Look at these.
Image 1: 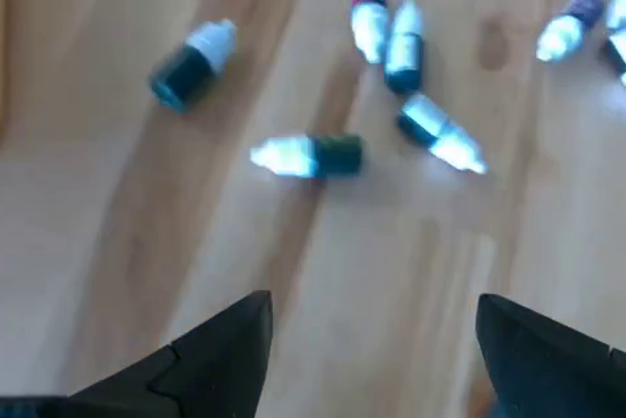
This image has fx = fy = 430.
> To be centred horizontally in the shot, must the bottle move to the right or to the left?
right
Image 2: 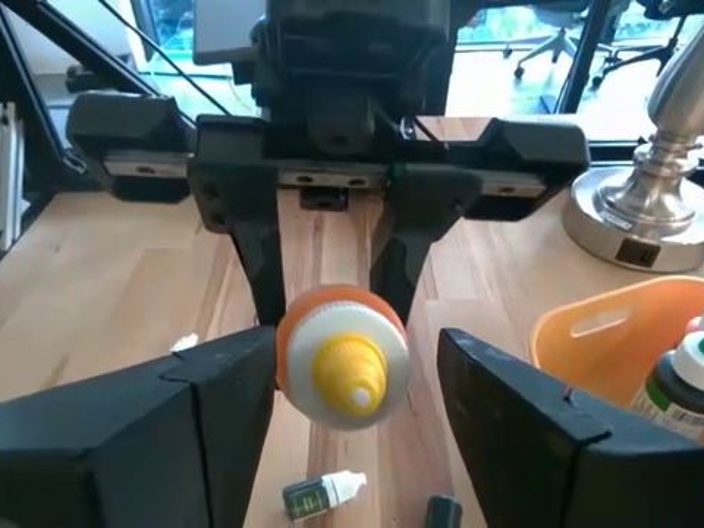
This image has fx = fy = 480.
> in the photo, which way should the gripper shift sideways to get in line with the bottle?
right
